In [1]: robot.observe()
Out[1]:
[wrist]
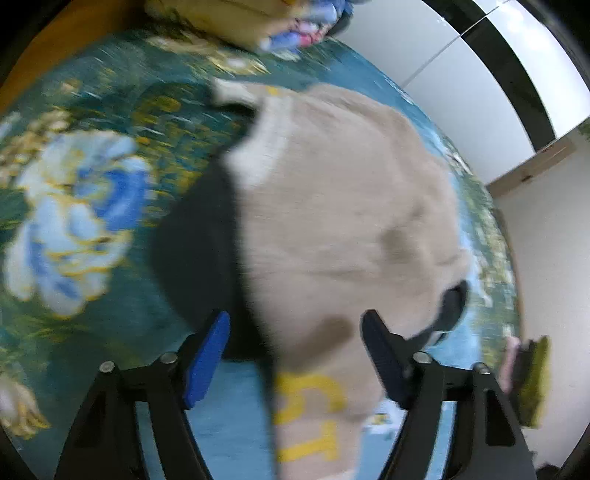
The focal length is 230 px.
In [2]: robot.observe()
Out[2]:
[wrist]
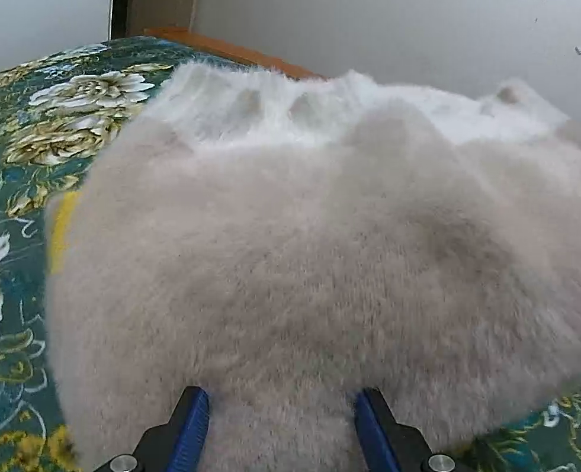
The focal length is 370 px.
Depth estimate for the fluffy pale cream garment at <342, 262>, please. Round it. The distance between the lens and the fluffy pale cream garment at <342, 262> is 12 centimeters.
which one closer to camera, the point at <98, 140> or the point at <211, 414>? Of the point at <98, 140> and the point at <211, 414>, the lower depth value goes to the point at <211, 414>.
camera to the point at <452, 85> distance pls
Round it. Seen from the camera, the point at <452, 85> lies at a depth of 178 centimeters.
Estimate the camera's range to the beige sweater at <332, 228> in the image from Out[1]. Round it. The beige sweater at <332, 228> in the image from Out[1] lies at roughly 18 centimeters from the camera.
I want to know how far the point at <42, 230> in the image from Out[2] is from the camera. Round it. The z-distance from the camera to the point at <42, 230> in the image from Out[2] is 35 centimeters.
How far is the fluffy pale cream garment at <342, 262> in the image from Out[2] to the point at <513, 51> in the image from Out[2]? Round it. The real-world distance between the fluffy pale cream garment at <342, 262> in the image from Out[2] and the point at <513, 51> in the image from Out[2] is approximately 202 centimeters.
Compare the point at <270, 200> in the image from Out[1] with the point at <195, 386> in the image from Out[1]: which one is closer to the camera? Comparing the point at <270, 200> in the image from Out[1] and the point at <195, 386> in the image from Out[1], the smaller distance from the camera belongs to the point at <195, 386> in the image from Out[1].
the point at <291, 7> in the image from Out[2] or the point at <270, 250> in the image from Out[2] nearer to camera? The point at <291, 7> in the image from Out[2] and the point at <270, 250> in the image from Out[2] differ in depth, and the closer of them is the point at <270, 250> in the image from Out[2].
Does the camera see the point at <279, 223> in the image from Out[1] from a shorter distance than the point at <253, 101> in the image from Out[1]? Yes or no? Yes
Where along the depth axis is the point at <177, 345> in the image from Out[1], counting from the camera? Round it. The distance between the camera and the point at <177, 345> in the image from Out[1] comes out to 14 centimeters.
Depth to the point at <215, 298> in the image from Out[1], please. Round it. The camera is separated from the point at <215, 298> in the image from Out[1] by 15 centimeters.
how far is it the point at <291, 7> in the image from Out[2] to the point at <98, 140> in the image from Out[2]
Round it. Taking depth into account, the point at <291, 7> in the image from Out[2] and the point at <98, 140> in the image from Out[2] are 218 centimeters apart.
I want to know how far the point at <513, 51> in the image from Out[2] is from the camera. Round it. From the lens, the point at <513, 51> in the image from Out[2] is about 145 centimeters away.
